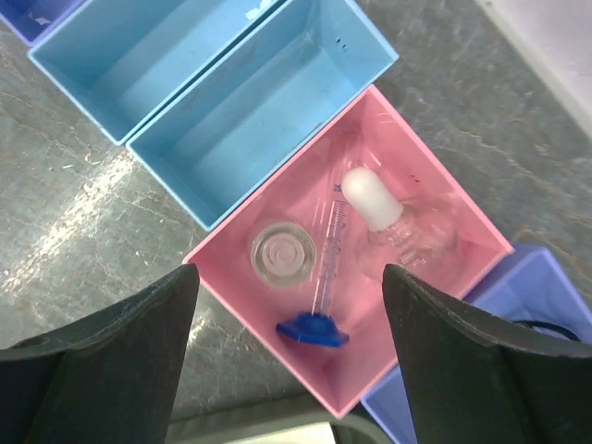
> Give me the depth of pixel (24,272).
about 28.5 centimetres
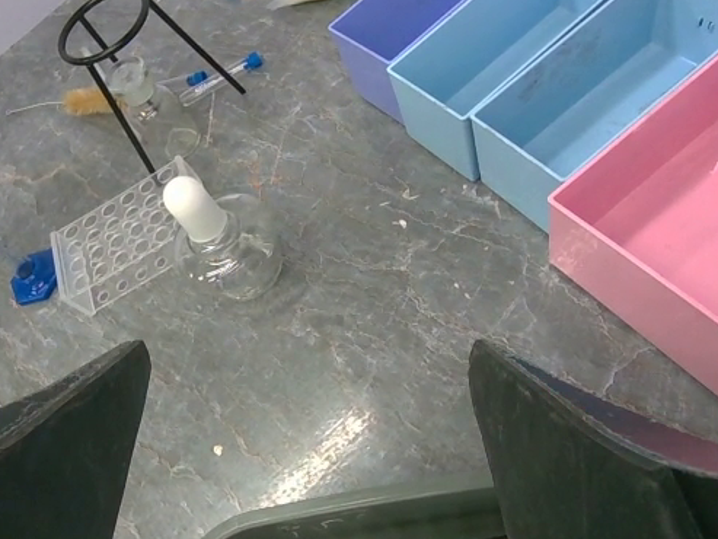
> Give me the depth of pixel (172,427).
about 39.0 centimetres
